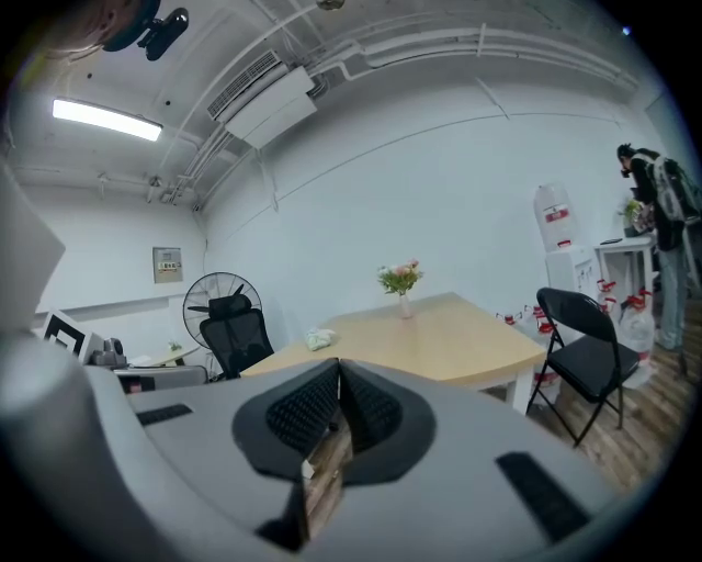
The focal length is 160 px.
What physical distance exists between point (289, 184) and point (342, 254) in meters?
1.023

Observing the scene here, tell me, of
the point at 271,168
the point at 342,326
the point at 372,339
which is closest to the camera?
the point at 372,339

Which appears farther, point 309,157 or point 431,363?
point 309,157

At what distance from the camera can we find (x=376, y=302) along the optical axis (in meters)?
1.343

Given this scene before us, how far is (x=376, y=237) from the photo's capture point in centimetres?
130.9

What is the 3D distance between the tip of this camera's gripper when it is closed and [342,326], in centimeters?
96.2

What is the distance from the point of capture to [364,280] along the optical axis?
1.368 meters

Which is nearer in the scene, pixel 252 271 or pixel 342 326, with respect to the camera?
pixel 342 326

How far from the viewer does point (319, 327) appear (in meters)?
1.169

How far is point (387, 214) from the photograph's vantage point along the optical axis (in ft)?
4.147

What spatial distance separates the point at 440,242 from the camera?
1131 millimetres

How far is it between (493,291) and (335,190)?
157.0 centimetres

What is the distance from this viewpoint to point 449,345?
435 mm

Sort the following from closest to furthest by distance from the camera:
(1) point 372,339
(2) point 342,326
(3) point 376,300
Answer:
(1) point 372,339
(2) point 342,326
(3) point 376,300

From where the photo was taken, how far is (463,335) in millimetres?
459

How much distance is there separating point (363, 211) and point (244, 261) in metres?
1.608

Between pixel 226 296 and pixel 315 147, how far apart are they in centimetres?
169.9

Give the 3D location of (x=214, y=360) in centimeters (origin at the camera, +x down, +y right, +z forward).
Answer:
(124.2, -199.3, 201.8)

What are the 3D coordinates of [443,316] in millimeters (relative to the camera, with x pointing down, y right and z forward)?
(170, 459, 689)

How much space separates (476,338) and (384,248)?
98.7 centimetres

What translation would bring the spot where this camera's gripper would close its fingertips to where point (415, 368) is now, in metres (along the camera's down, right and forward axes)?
(0.178, 0.192, 0.277)

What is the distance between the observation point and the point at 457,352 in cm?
37.9

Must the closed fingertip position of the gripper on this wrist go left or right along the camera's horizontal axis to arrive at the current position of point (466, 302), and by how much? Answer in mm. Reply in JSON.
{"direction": "right", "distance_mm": 664}

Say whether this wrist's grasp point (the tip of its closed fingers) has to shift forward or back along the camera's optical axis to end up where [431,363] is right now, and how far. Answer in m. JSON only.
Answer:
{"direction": "forward", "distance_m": 0.272}

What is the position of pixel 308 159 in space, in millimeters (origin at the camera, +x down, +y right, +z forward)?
(-1278, -375, 1518)

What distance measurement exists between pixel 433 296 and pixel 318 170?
1.563m

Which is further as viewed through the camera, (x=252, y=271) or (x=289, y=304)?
(x=252, y=271)
